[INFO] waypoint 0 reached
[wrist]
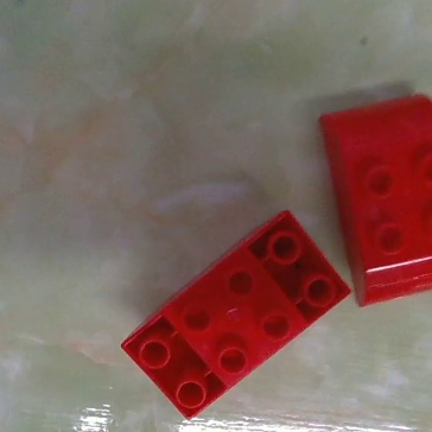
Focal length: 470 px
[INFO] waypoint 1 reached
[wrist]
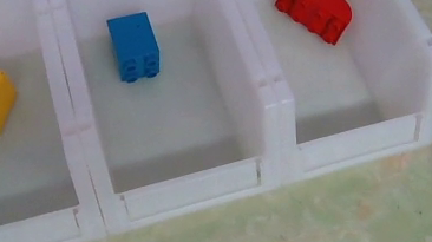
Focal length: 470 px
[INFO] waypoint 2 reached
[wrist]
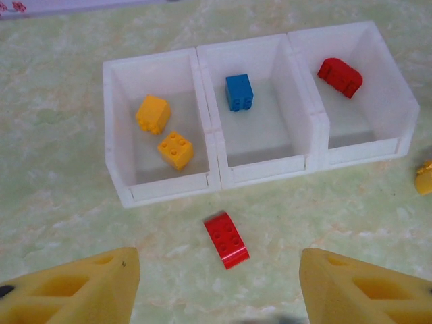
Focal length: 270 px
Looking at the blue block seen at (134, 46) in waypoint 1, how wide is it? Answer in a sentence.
The real width of the blue block seen at (134, 46) in waypoint 1 is roughly 34 millimeters.
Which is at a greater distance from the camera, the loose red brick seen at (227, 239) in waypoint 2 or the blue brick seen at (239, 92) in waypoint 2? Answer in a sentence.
Between the loose red brick seen at (227, 239) in waypoint 2 and the blue brick seen at (239, 92) in waypoint 2, the object deeper in the scene is the blue brick.
